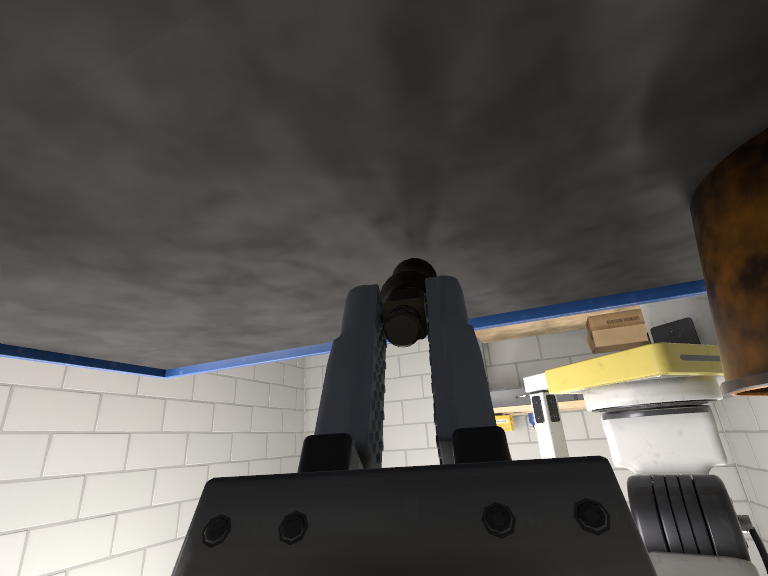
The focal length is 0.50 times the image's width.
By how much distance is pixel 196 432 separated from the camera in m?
2.980

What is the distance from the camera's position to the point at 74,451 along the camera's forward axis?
2217 millimetres

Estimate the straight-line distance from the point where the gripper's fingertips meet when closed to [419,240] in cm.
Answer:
9.9

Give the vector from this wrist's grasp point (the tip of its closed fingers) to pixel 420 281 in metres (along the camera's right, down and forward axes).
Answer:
(0.006, -0.006, 0.013)

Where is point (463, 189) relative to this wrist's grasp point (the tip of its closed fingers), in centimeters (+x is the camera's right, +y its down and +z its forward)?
(2.9, -4.9, 5.0)

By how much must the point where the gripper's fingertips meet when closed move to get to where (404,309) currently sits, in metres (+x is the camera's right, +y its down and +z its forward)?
(-0.001, 0.002, -0.018)

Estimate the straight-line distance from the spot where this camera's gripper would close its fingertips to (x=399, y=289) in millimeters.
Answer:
6

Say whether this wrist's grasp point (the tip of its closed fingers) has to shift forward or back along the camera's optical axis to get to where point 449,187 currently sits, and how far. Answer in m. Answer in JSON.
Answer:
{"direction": "forward", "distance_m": 0.048}

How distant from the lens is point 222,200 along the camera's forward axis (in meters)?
0.177

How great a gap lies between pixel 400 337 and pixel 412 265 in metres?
0.086

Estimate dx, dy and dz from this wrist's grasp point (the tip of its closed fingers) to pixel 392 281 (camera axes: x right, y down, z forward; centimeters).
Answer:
(-0.4, -0.6, 1.6)

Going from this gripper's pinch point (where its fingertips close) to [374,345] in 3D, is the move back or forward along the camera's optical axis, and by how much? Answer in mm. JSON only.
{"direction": "back", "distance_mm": 24}

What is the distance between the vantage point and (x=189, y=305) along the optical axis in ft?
0.978

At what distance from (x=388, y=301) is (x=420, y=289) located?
1.8 cm

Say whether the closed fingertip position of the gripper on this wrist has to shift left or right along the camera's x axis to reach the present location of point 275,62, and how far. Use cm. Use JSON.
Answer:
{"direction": "left", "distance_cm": 3.9}

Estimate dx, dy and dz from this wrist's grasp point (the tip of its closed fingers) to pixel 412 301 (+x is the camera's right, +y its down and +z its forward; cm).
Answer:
(0.2, 0.0, -1.2)

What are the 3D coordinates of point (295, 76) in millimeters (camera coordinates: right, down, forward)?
(-27, -64, 121)

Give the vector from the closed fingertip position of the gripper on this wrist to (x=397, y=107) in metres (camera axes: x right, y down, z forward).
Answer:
(-0.002, -0.065, 0.004)

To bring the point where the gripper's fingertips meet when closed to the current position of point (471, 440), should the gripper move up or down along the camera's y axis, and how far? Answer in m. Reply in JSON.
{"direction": "down", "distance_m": 0.026}
